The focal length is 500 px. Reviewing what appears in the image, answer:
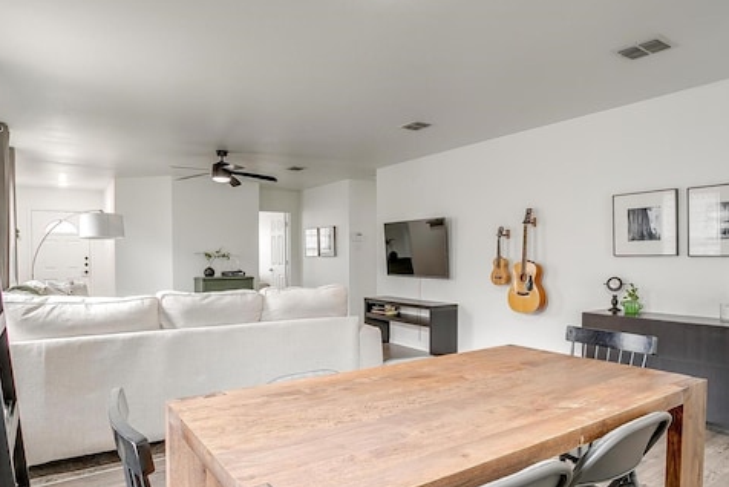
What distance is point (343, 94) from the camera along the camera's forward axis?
386 cm

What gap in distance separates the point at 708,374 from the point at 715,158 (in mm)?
1531

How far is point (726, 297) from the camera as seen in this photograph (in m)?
3.44

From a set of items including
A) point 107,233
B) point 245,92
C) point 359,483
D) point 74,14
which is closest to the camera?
point 359,483

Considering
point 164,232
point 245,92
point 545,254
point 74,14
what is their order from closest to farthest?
point 74,14 < point 245,92 < point 545,254 < point 164,232

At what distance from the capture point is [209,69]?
3402mm

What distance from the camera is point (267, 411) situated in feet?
4.78

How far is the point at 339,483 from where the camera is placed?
1020mm

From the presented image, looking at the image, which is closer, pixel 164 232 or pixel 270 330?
pixel 270 330

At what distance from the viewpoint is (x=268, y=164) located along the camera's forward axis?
22.5 ft

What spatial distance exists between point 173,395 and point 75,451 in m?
0.58

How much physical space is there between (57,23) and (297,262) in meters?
6.95

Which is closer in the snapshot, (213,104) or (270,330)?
(270,330)

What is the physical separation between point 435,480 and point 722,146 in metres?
3.63

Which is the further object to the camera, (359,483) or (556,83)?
(556,83)

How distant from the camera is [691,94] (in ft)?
11.9

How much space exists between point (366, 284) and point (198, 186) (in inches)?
121

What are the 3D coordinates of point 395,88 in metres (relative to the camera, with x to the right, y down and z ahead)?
(0.24, -1.15, 3.71)

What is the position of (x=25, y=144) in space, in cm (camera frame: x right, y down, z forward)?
(-384, -111, 574)

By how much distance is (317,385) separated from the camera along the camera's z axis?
5.70 ft

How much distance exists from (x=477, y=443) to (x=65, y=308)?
2549 mm

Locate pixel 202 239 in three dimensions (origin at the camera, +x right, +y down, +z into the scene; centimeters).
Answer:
(-256, -5, 793)

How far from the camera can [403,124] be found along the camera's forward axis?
472 centimetres
